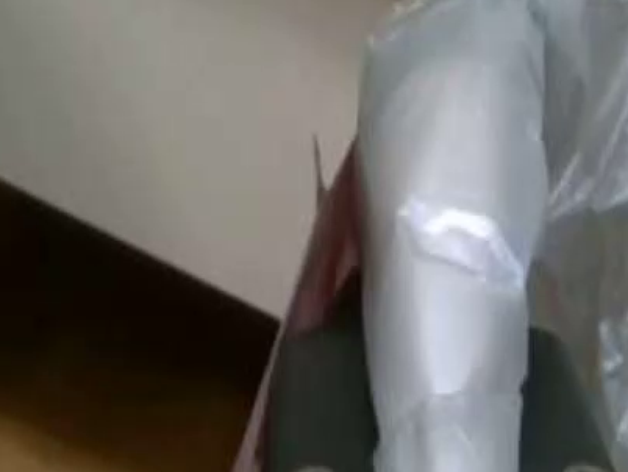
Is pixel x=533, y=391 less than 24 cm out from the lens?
Yes.
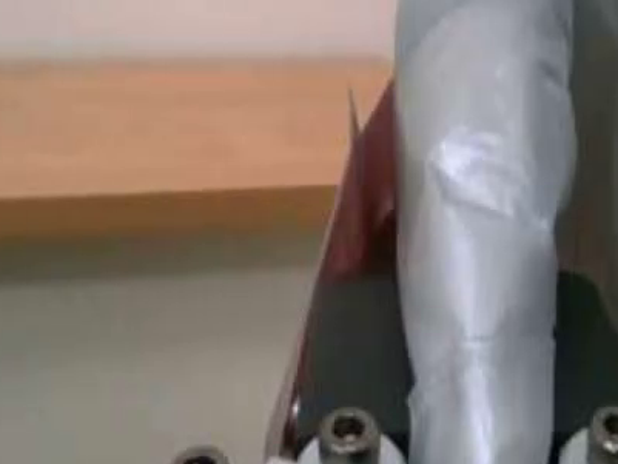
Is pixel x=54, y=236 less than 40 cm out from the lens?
Yes.
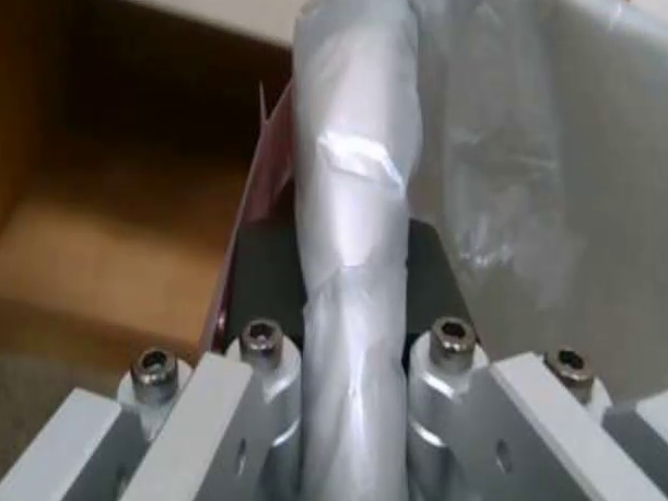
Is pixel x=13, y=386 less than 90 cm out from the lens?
Yes.
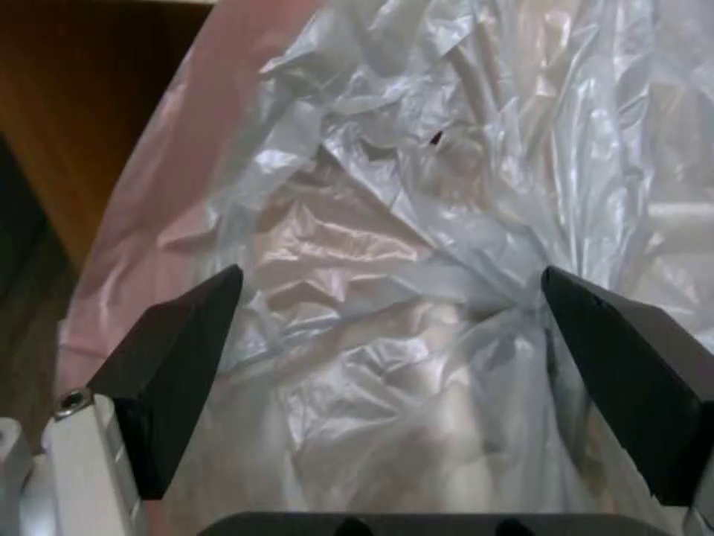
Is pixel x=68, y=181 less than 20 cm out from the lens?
No.
